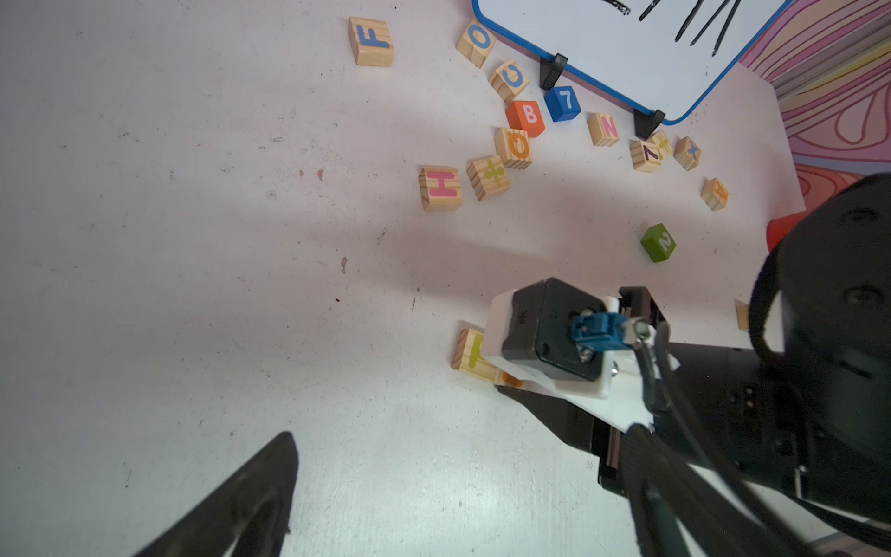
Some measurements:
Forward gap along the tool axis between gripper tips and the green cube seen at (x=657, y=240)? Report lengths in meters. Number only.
0.257
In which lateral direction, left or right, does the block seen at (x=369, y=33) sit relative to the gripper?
left
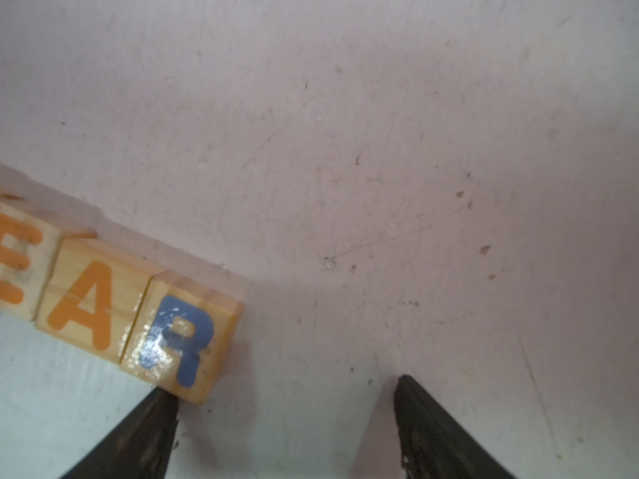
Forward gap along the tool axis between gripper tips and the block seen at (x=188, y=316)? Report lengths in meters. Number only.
0.005
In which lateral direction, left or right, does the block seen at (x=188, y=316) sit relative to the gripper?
left
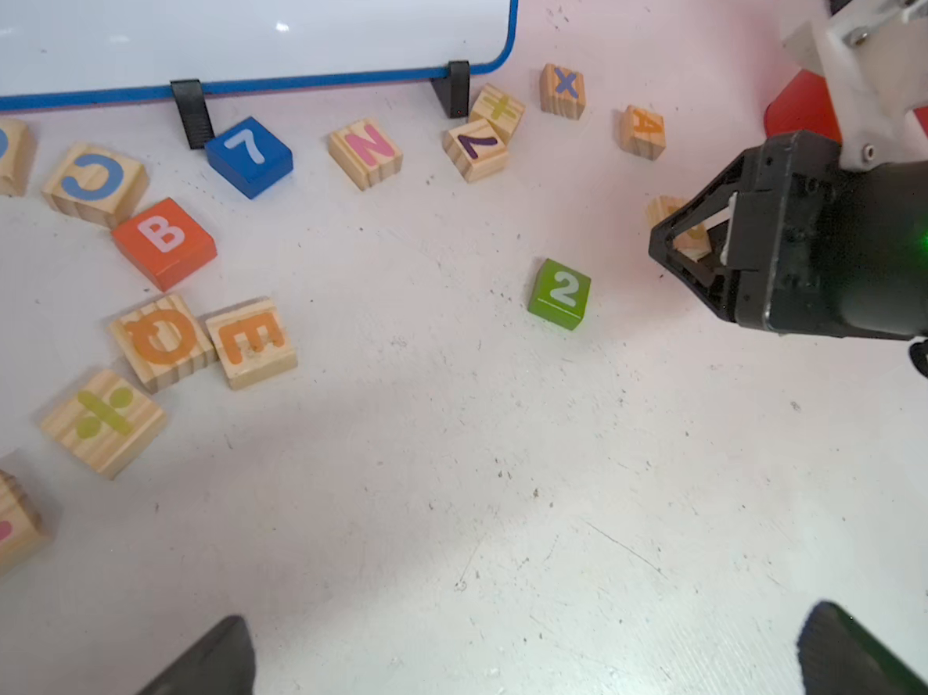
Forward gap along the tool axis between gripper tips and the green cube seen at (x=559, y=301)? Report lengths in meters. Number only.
0.214
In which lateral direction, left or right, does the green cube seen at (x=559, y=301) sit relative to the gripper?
right
